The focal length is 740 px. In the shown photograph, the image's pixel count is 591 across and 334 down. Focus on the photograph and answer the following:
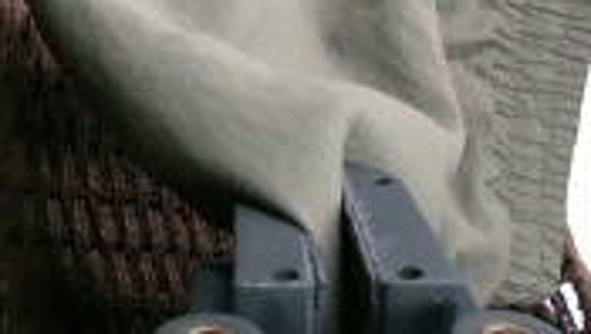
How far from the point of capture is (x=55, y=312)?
25.0 cm

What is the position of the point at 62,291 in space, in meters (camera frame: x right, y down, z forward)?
(-0.083, 0.044, 0.255)

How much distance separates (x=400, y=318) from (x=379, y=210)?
20mm

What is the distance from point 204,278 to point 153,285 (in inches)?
7.84

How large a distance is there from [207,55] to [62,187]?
17.9 centimetres

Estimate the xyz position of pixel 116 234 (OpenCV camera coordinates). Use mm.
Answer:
(-70, 26, 281)

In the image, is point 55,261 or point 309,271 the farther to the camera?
point 55,261

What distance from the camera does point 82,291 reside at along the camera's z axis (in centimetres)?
26.0

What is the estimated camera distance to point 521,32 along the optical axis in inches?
11.05

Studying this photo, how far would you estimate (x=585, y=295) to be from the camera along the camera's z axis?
297 millimetres

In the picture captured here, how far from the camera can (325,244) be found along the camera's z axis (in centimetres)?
9.5

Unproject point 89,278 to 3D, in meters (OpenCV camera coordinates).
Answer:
(-0.076, 0.041, 0.265)

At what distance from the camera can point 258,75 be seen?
0.372 feet

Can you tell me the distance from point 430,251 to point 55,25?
0.075m

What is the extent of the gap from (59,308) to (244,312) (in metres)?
0.191

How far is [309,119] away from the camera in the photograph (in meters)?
0.107

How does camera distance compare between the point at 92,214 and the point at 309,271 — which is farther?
the point at 92,214

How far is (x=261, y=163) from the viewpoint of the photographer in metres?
0.100

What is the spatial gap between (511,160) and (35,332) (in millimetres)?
181

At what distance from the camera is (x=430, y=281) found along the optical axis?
3.17 inches
